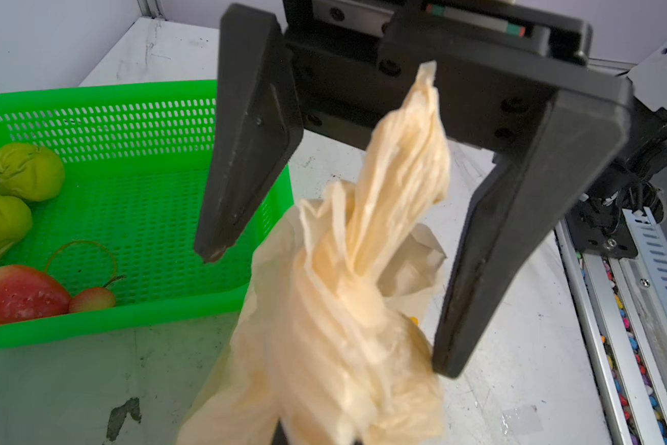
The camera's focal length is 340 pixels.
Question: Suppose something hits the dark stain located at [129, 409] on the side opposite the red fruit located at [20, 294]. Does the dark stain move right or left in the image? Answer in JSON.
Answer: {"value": "left"}

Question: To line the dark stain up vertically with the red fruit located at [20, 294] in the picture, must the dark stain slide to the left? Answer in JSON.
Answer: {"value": "yes"}

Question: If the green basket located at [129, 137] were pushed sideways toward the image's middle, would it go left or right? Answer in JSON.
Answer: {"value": "right"}

